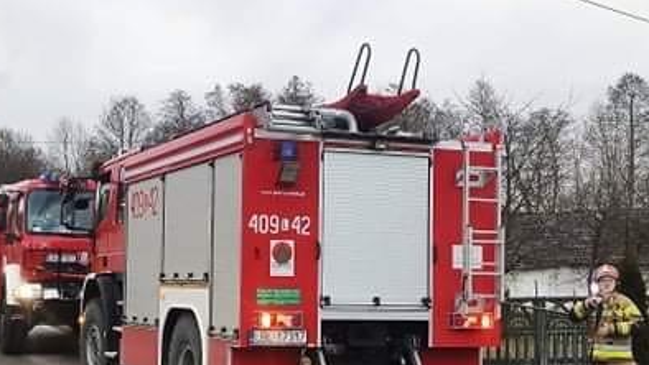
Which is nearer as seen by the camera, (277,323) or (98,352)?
(277,323)

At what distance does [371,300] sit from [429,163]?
131 cm

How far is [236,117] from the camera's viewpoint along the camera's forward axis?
8871mm

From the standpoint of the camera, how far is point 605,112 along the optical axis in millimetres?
49221

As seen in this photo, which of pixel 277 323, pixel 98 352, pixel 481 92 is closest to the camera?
pixel 277 323

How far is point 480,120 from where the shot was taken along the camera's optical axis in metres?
38.4

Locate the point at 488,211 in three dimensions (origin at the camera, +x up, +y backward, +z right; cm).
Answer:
(-26, -947, 144)

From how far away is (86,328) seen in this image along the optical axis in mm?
13040

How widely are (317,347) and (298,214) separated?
1107 millimetres

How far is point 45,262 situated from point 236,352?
984 cm

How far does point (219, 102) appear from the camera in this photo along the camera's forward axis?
69.8m

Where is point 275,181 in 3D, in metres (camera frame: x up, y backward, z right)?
(0.00, -8.64, -0.40)

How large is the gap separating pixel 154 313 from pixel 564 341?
5.85 m

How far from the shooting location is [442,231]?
9282 millimetres

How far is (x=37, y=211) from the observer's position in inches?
709

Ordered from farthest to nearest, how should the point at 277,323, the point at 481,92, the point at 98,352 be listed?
1. the point at 481,92
2. the point at 98,352
3. the point at 277,323

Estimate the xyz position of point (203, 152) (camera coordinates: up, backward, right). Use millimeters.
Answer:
(268, -9424, -1077)

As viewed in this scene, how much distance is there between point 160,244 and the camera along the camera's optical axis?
33.9ft

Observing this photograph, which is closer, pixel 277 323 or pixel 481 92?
pixel 277 323

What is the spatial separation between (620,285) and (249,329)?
11.6 m

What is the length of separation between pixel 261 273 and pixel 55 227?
33.5 ft

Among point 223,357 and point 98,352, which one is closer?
point 223,357

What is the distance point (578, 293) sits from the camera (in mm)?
42195
